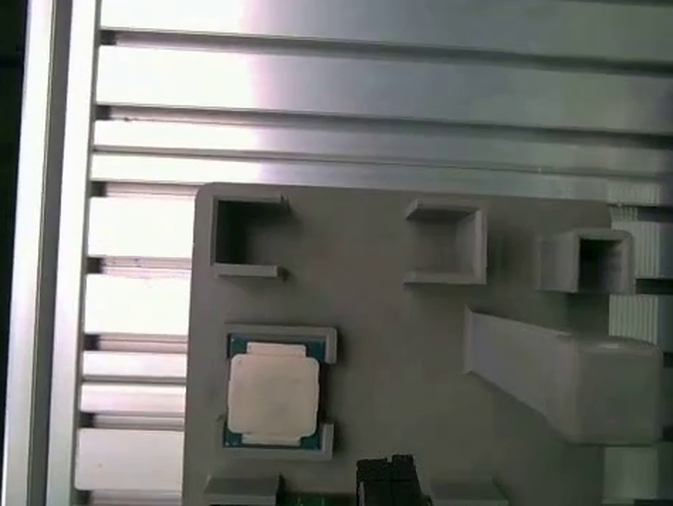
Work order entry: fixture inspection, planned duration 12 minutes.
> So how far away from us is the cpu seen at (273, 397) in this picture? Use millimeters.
272 mm
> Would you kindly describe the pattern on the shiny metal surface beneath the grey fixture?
It has long parallel grooves running across it.
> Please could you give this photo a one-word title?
Workbench
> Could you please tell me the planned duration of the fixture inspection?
The planned duration is 12 minutes.
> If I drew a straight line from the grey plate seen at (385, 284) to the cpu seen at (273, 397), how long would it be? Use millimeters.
79 mm
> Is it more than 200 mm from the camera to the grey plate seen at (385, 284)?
yes
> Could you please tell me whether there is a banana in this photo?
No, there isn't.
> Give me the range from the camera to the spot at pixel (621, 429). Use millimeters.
149 mm
